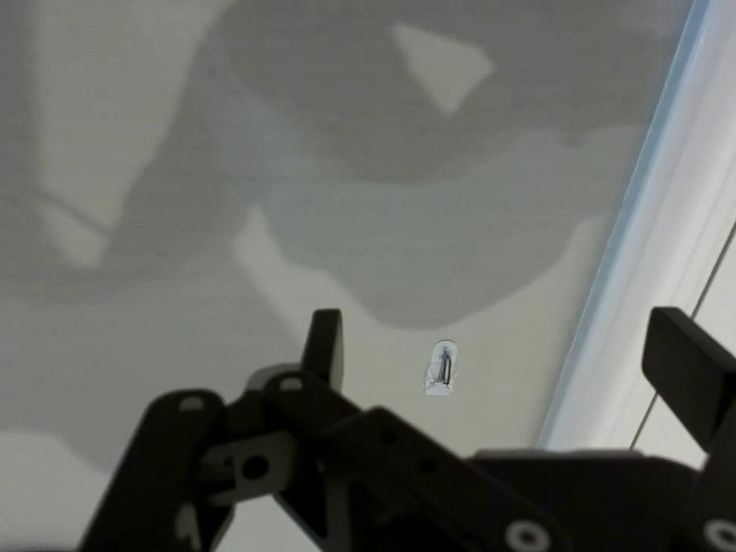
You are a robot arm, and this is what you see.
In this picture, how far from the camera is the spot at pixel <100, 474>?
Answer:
41.3 cm.
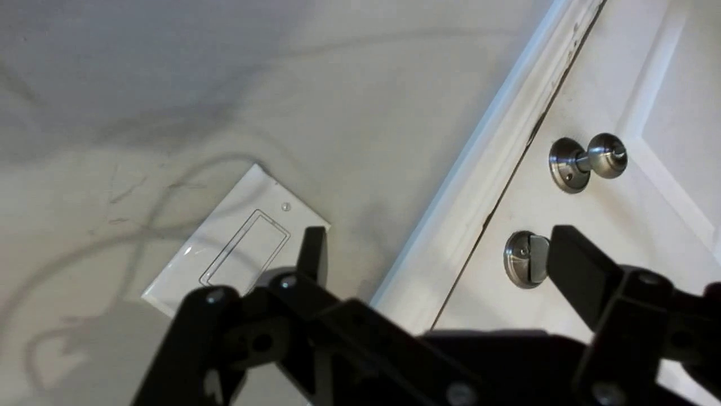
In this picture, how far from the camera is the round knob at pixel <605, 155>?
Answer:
47.4 cm.
